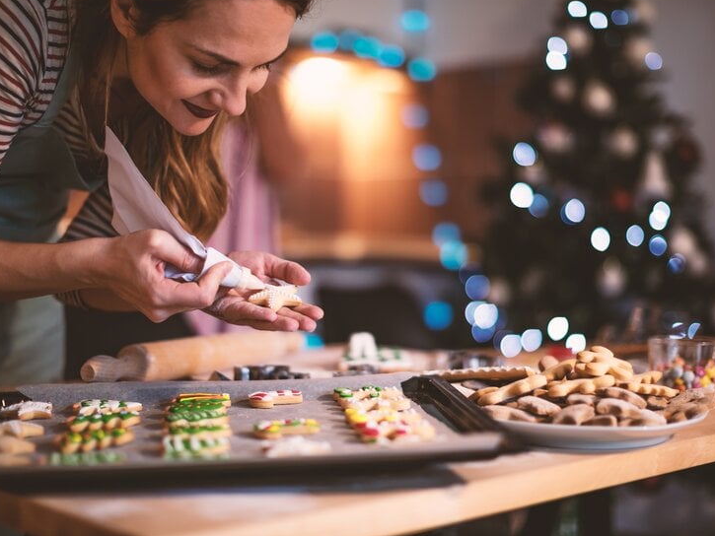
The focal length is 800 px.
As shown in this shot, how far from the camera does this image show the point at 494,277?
13.6 feet

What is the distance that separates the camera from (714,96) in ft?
15.2

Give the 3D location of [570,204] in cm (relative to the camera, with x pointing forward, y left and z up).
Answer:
(399, -106, 32)

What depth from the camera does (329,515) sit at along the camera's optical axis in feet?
2.44

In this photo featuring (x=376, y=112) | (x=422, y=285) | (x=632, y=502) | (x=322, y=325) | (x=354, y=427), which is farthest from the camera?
(x=376, y=112)

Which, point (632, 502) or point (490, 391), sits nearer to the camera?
point (490, 391)

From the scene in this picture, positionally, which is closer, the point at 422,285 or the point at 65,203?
the point at 65,203

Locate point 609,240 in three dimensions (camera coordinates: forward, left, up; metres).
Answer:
(3.97, -1.25, 0.13)

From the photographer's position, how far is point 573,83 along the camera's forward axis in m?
4.02

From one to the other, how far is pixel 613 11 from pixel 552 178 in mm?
908

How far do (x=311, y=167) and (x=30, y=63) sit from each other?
6083 millimetres

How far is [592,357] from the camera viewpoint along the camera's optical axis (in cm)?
116

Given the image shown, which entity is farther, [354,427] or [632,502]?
[632,502]

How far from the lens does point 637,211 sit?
3.96 meters

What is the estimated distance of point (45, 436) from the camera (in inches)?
37.3

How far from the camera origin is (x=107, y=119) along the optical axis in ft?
4.46

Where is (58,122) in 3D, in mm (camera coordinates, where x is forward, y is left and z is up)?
(1347, 504, 245)

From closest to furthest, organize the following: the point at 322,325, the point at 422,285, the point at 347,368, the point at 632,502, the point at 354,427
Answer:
the point at 354,427, the point at 347,368, the point at 632,502, the point at 322,325, the point at 422,285

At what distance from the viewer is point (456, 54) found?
21.2ft

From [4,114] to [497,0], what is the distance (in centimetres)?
546

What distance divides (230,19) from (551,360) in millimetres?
699

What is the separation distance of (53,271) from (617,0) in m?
3.69

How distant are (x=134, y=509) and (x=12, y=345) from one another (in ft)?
3.35
